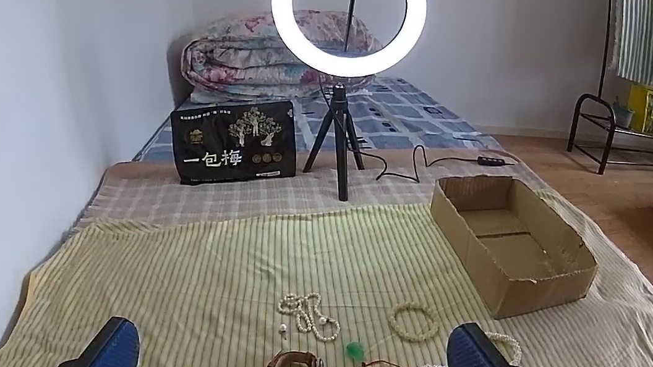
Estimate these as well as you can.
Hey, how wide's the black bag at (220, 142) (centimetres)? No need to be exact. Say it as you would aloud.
fifteen centimetres
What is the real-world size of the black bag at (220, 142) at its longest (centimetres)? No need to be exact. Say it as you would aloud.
twenty-three centimetres
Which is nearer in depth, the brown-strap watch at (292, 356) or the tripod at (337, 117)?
the brown-strap watch
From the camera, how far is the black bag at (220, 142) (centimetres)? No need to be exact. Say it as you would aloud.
seventy-one centimetres
